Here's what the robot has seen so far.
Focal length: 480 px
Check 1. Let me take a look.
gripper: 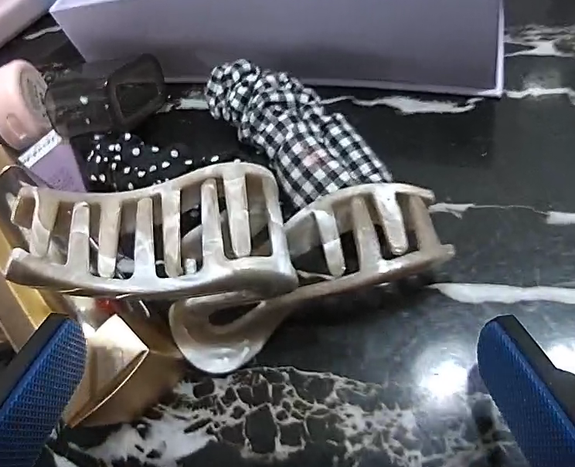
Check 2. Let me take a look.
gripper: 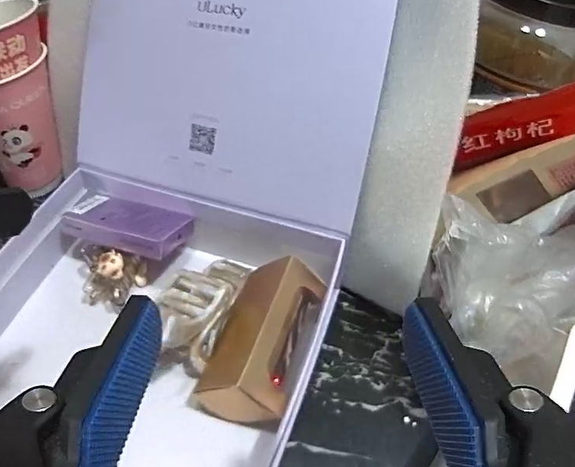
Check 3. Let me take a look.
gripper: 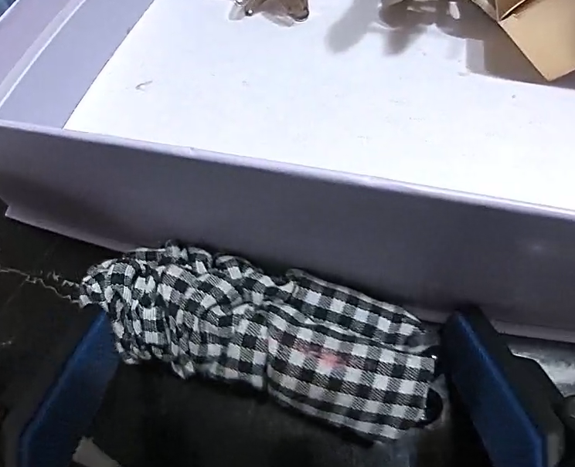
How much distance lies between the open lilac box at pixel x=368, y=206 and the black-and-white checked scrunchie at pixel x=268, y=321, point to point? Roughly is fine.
Approx. 4 cm
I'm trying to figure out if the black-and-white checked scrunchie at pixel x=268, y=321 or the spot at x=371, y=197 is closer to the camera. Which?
The spot at x=371, y=197
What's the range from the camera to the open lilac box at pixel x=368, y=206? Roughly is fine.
Approx. 9 cm
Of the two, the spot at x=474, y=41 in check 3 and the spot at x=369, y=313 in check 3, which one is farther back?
The spot at x=474, y=41 in check 3
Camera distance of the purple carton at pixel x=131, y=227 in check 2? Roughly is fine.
Approx. 32 cm
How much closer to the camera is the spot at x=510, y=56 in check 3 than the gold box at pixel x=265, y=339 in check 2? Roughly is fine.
10 cm
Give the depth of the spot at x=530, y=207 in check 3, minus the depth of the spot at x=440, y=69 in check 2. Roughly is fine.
-17 cm
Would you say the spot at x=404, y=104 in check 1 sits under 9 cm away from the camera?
No
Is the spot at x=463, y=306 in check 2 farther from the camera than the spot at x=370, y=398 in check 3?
Yes
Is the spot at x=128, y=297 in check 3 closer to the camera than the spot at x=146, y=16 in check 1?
Yes
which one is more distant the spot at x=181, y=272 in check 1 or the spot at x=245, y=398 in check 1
The spot at x=245, y=398 in check 1
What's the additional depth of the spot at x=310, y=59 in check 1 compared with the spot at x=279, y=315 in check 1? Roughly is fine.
Approx. 4 cm
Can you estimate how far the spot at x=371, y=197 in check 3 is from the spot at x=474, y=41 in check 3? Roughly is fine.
Approx. 13 cm
